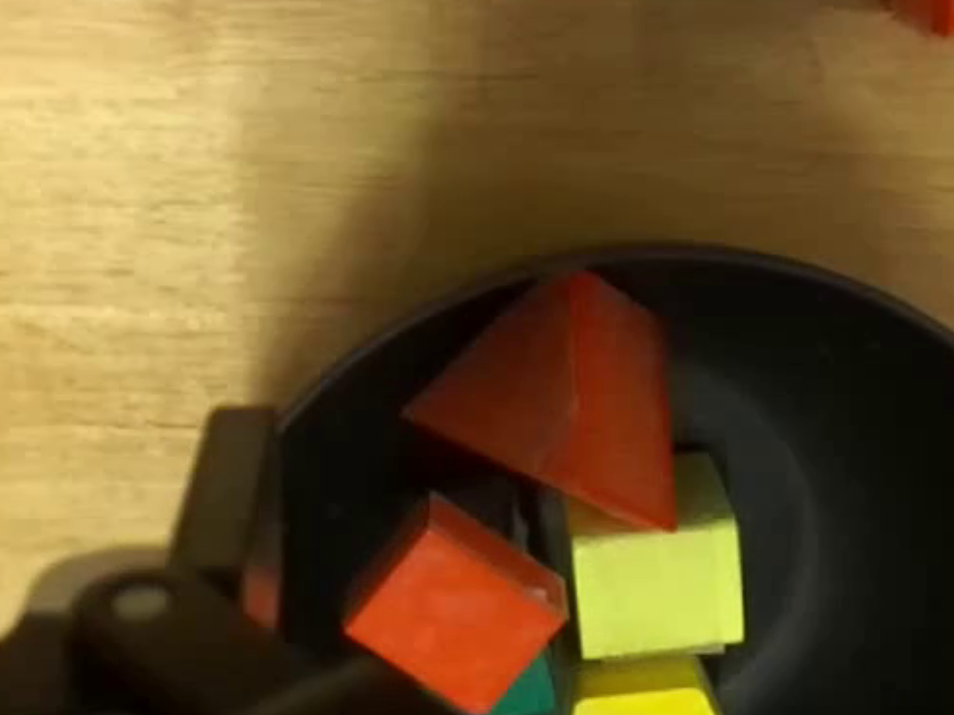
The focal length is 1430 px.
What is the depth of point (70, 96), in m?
0.293
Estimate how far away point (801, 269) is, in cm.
23.5
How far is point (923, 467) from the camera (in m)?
0.287
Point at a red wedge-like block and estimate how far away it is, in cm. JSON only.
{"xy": [576, 397], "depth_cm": 26.5}
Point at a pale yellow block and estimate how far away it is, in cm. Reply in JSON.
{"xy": [659, 591], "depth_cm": 28.9}
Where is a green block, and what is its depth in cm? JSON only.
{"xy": [527, 688], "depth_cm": 29.0}
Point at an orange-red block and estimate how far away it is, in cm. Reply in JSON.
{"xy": [455, 609], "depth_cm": 26.4}
